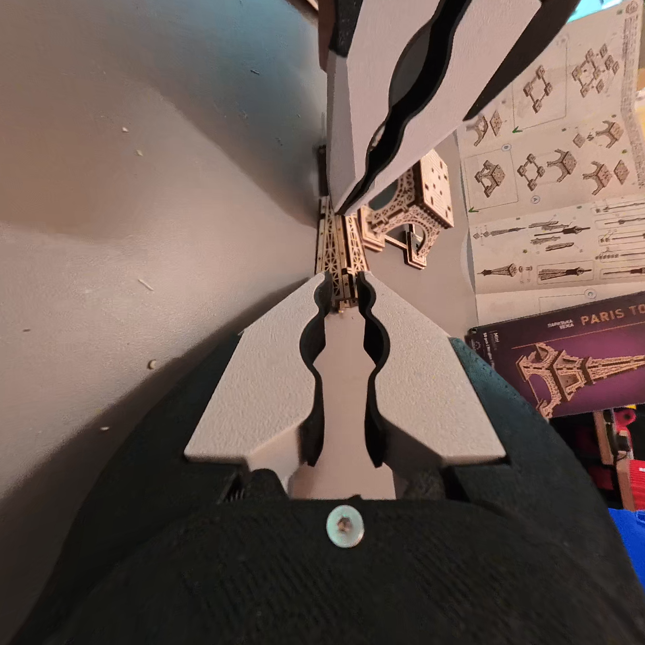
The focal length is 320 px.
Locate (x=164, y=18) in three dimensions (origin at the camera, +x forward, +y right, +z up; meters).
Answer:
(0.118, -0.059, 0.114)

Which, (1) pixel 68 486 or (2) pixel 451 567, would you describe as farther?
(1) pixel 68 486

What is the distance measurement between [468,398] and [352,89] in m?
0.111

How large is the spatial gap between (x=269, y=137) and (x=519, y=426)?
153 millimetres

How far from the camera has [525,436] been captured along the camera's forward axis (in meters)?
0.066

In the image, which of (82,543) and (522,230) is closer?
(82,543)

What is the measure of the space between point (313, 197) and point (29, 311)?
12.3 cm

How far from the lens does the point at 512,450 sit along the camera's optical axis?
0.208 ft

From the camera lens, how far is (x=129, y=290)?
0.336ft

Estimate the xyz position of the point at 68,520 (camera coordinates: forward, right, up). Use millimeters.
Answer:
(88, -63, -49)

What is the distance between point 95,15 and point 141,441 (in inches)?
5.16

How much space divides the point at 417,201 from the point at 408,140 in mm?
56

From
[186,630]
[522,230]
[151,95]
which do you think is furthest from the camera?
[522,230]

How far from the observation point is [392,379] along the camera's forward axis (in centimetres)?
8.0

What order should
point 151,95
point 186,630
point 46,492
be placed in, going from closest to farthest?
point 186,630 < point 46,492 < point 151,95

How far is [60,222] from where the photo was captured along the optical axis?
9.2 cm

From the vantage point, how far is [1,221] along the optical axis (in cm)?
8.4

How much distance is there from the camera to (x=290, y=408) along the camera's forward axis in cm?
7.5

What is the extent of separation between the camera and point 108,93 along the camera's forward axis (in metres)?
0.103

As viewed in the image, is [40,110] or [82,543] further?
[40,110]

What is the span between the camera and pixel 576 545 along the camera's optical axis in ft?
0.165

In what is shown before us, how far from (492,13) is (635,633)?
0.158 m

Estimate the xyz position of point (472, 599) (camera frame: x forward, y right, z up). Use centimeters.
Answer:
(4.3, 2.0, -3.7)
